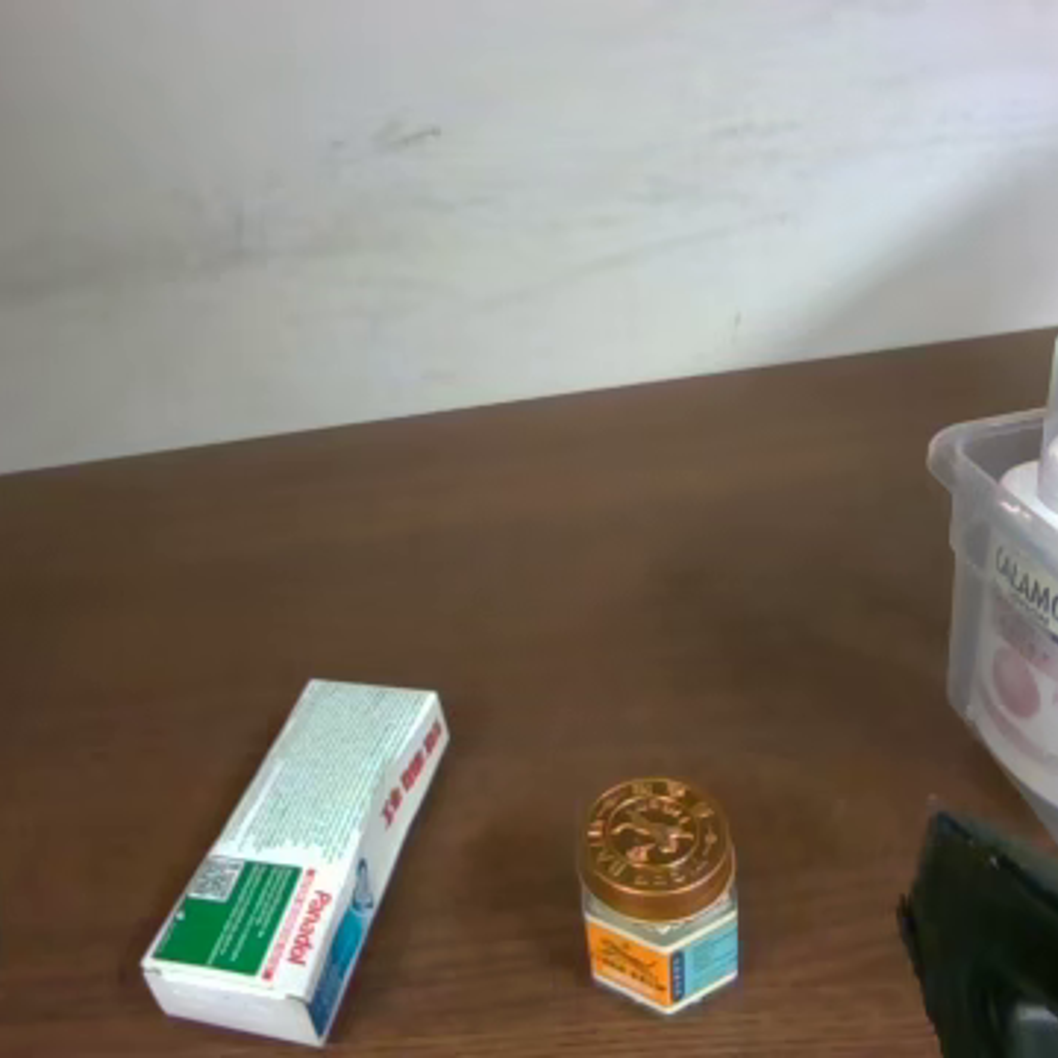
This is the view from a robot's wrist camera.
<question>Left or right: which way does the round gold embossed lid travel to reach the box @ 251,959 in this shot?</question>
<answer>left</answer>
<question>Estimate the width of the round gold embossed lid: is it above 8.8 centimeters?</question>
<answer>no</answer>
